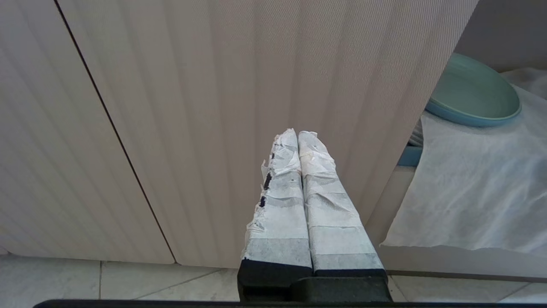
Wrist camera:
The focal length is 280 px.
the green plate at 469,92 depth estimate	0.508 m.
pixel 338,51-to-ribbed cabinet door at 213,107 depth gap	0.056 m.
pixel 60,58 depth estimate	0.320 m.
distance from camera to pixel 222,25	0.285 m.
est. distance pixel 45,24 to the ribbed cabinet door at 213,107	0.191 m.
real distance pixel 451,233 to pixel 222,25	0.576 m.
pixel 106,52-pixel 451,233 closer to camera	Pixel 106,52.
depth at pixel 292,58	0.307 m.
